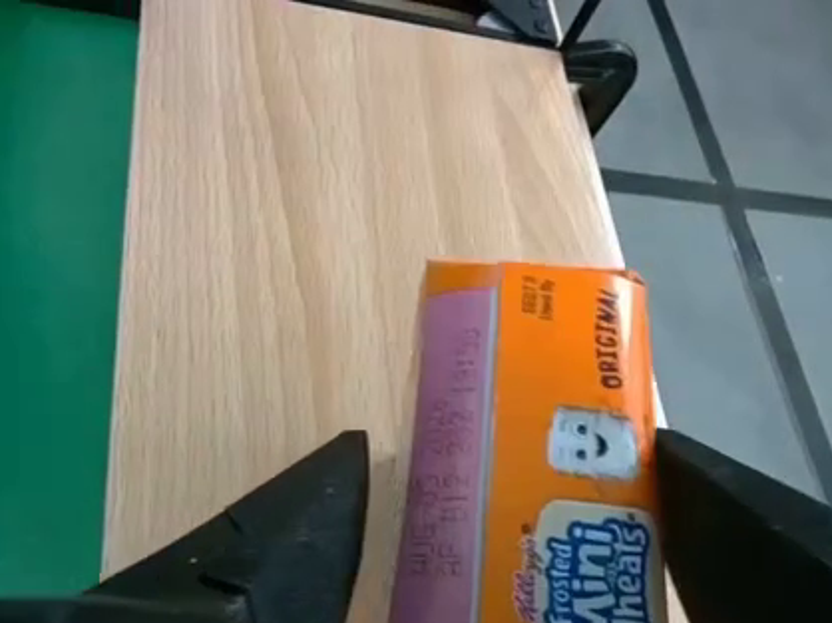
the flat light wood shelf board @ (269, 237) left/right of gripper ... Left
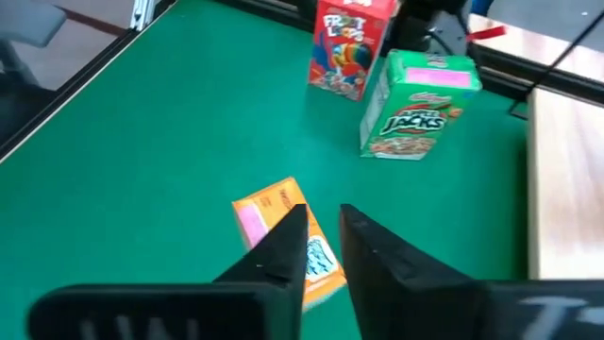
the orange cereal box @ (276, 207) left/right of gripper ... Left
